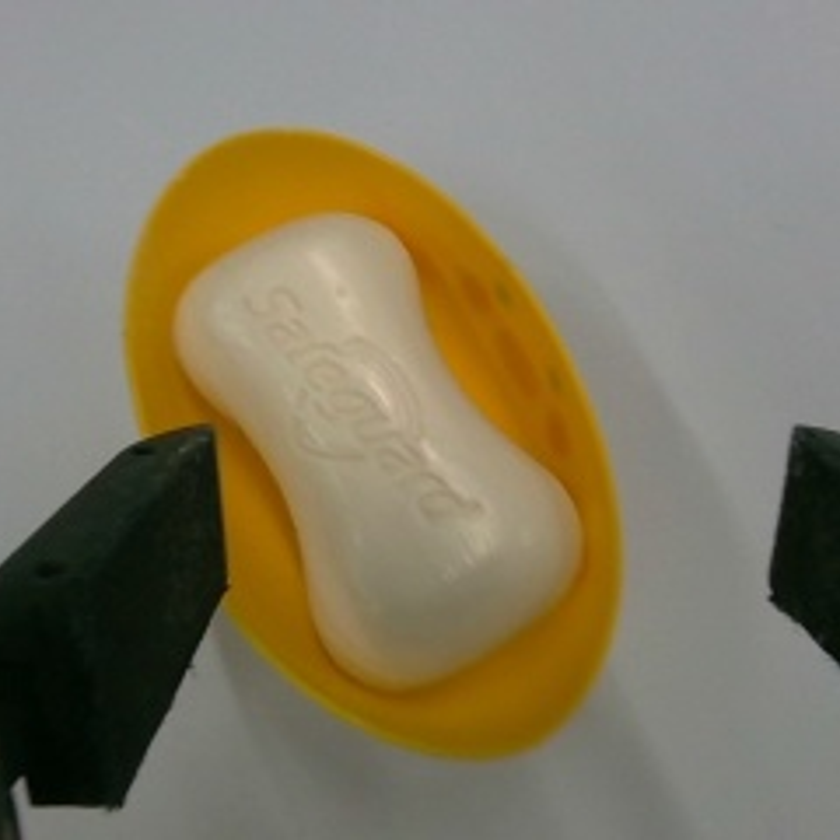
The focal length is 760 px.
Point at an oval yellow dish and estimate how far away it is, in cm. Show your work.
Pixel: (544, 397)
Edges: (229, 138), (528, 747)
Size in pixels = √((528 − 229)² + (747 − 138)²) = 678 px
Actual size ≈ 12.4 cm
Distance = focal length × actual size ÷ size in pixels = 760 × 12.4 ÷ 678 = 13.9 cm
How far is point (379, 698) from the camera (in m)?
0.131
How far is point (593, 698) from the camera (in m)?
0.171
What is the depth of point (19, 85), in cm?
22.8
